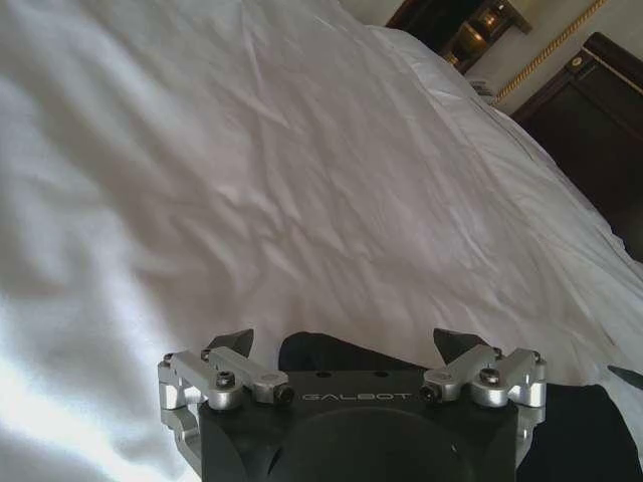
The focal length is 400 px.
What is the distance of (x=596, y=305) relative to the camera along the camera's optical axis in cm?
84.3

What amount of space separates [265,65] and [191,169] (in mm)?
264

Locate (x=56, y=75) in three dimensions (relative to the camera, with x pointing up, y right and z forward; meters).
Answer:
(0.120, -0.186, 0.275)

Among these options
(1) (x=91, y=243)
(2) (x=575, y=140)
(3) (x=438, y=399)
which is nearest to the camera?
(3) (x=438, y=399)

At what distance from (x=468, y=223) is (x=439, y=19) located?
10.676 feet

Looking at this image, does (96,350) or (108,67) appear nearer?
(96,350)

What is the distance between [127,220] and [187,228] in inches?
1.54

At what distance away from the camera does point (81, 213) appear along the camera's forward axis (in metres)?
0.21

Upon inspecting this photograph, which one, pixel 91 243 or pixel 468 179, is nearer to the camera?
pixel 91 243

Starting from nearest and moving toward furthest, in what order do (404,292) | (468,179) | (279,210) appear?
(279,210) → (404,292) → (468,179)

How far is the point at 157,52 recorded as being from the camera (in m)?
0.36

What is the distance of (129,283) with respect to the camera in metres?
0.20

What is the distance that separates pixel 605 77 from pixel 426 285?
2.06 metres

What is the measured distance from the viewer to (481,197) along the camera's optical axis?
0.81 m

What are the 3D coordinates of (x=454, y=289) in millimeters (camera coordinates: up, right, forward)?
(-52, 162, 489)

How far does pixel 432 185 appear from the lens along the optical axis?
0.66 meters

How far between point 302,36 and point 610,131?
69.01 inches

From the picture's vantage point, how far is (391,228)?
47.9 cm

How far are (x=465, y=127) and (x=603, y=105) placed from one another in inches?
46.06

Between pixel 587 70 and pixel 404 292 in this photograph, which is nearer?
pixel 404 292

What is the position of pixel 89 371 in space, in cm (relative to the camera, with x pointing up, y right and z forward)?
(-5.5, -10.3, 17.4)

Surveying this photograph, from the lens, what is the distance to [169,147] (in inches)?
11.96

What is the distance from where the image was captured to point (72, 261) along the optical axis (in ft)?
0.64
